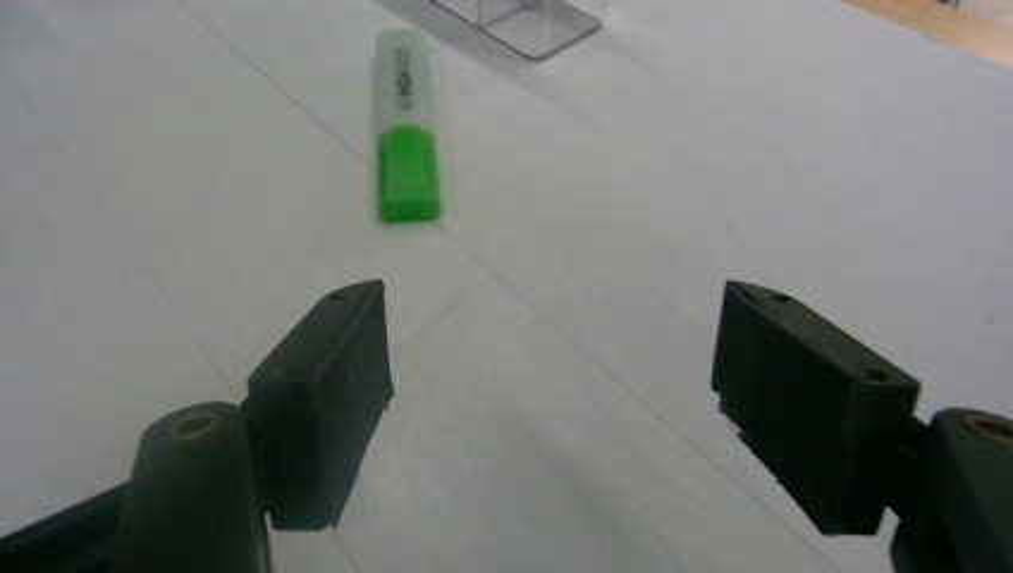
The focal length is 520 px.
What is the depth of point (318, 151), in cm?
22.8
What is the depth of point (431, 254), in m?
0.20
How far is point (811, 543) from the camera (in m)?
0.15
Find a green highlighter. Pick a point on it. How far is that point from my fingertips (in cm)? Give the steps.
Where the fingertips would meet: pixel (546, 316), depth ≈ 11.2 cm
Green highlighter: pixel (409, 180), depth ≈ 20.0 cm
Forward = object depth − fingertip depth = 20.0 − 11.2 = 8.8 cm
Right of the fingertips ≈ -4.6 cm
Down from the fingertips ≈ -4.7 cm
Total distance = √(forward² + right² + down²) = √(8.8² + (-4.6)² + (-4.7)²) = 11.0 cm
